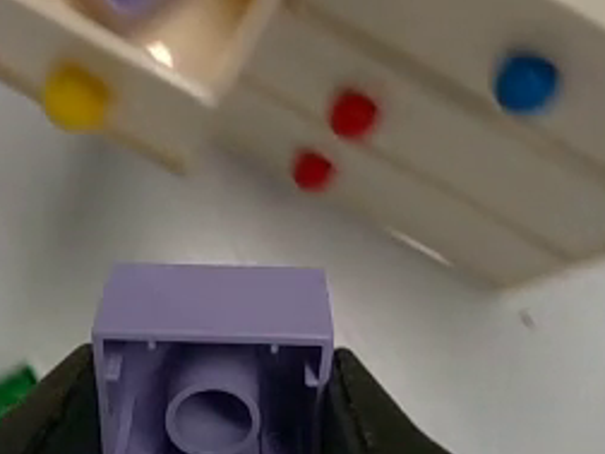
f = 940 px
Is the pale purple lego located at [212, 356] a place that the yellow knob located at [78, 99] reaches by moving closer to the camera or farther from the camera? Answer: closer
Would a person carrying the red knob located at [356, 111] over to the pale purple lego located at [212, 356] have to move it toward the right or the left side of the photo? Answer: left
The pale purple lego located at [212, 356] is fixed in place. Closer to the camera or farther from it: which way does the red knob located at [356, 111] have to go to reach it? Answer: closer
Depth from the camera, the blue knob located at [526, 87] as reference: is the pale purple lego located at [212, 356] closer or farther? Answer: closer
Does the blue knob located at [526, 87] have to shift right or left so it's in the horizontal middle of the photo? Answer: left
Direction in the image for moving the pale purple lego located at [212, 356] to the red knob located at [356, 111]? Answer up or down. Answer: up
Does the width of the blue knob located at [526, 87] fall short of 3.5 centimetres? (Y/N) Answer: Y
